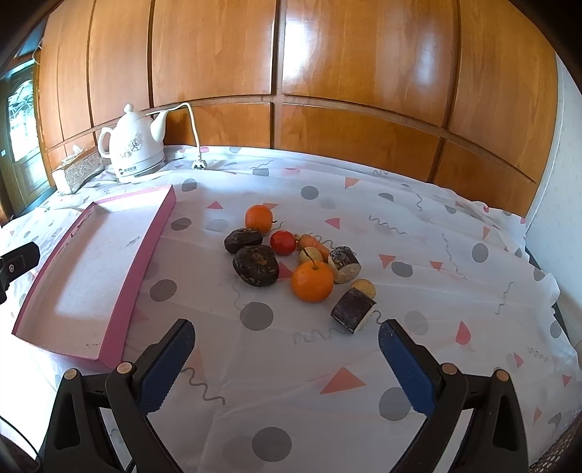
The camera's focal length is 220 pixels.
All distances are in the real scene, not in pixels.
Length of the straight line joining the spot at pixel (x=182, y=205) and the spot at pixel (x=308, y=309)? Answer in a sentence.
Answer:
The actual distance between the spot at pixel (x=182, y=205) and the spot at pixel (x=308, y=309) is close to 26.1 centimetres.
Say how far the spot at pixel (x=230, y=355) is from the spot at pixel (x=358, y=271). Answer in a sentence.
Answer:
The 3D distance between the spot at pixel (x=230, y=355) and the spot at pixel (x=358, y=271) comes to 15.3 centimetres.
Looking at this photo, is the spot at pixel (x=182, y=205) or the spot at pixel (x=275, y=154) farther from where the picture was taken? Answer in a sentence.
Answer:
When the spot at pixel (x=182, y=205) and the spot at pixel (x=275, y=154) are compared by camera distance, the farther is the spot at pixel (x=275, y=154).
